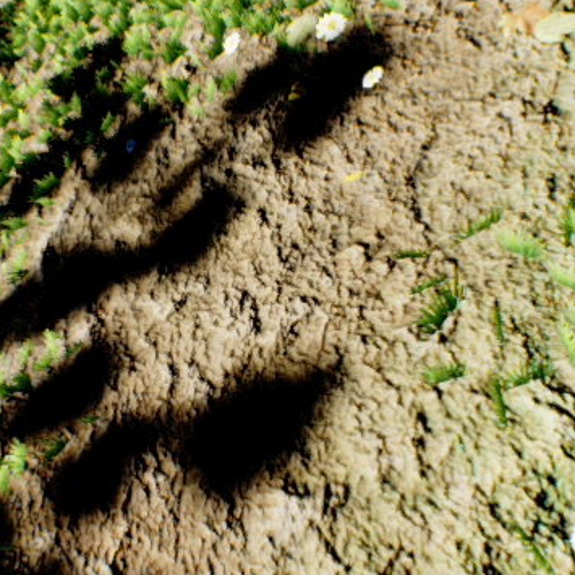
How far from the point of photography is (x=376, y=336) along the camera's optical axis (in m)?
1.24

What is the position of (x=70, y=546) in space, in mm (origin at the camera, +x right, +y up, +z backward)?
(-618, -736, -1402)

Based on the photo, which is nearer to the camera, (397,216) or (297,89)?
(397,216)

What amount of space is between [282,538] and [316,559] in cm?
9

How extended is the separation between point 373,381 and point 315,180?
0.62m

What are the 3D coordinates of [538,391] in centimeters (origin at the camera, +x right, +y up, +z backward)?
(47, -20, -103)

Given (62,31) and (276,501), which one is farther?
(62,31)

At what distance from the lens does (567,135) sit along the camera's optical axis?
3.86 feet

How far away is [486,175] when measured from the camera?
4.07 ft

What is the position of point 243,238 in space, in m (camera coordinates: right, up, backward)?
(-0.14, 0.15, -1.57)

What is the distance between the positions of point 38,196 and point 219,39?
3.32 ft

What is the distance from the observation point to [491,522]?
3.24ft

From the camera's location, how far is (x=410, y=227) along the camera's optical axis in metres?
1.30

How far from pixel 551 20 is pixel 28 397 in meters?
1.88

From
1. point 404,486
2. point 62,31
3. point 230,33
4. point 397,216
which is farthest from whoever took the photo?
point 62,31

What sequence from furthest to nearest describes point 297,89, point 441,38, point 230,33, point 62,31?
point 62,31 > point 230,33 > point 297,89 > point 441,38

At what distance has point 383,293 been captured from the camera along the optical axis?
1272 mm

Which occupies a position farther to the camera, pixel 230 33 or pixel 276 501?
pixel 230 33

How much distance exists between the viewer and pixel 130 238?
184 cm

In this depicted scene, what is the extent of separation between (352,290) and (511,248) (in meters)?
0.37

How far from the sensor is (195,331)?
4.99 ft

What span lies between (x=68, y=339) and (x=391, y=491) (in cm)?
123

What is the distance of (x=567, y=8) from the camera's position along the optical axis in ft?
4.21
